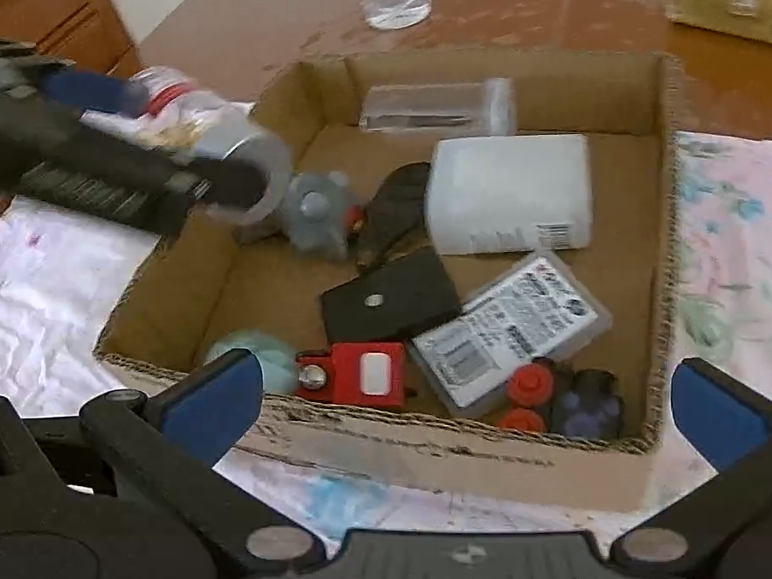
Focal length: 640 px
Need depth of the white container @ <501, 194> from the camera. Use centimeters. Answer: 32.6 cm.
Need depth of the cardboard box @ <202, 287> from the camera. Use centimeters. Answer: 33.9 cm.
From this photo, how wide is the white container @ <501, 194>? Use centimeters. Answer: 8.4 cm.
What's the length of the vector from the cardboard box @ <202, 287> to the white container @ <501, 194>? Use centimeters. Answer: 17.6 cm.
